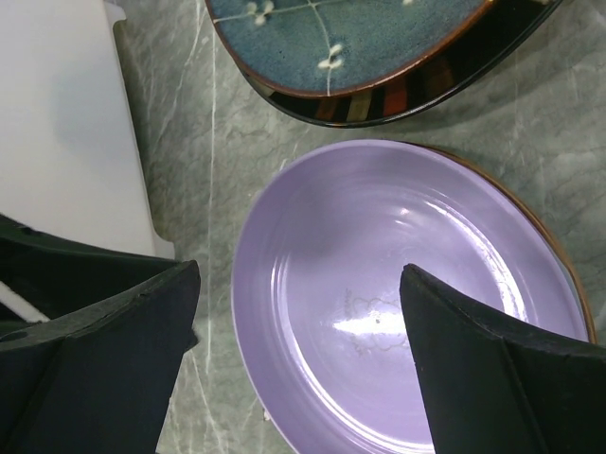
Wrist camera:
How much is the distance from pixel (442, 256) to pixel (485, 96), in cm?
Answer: 8.2 cm
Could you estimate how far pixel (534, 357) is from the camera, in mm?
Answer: 59 mm
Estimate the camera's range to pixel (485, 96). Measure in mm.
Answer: 178 mm
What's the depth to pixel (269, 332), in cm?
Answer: 26.3 cm
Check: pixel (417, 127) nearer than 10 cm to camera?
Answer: nope
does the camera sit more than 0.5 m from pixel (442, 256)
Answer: nope
